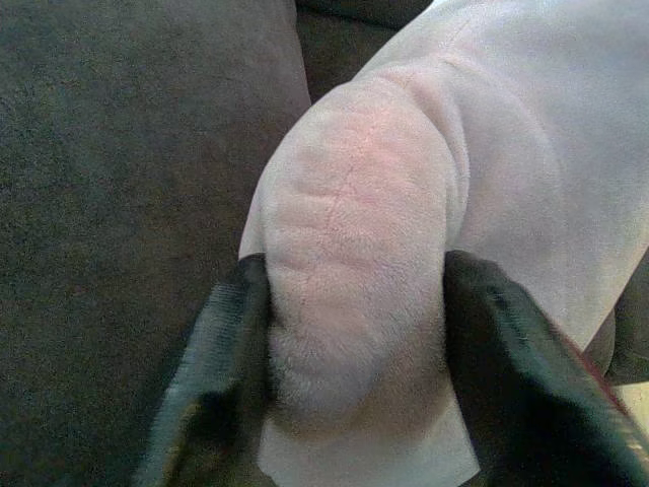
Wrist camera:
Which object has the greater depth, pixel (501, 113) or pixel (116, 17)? pixel (116, 17)
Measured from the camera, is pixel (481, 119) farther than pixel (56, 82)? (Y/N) N
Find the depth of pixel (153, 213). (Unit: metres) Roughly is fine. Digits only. 0.19
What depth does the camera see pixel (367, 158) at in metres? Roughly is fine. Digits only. 0.09
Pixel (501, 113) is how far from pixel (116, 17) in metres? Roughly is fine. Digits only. 0.22
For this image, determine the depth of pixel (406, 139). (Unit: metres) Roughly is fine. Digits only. 0.09
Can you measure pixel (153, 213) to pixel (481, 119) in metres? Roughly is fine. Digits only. 0.15
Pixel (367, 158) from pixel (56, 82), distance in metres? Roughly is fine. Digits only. 0.20
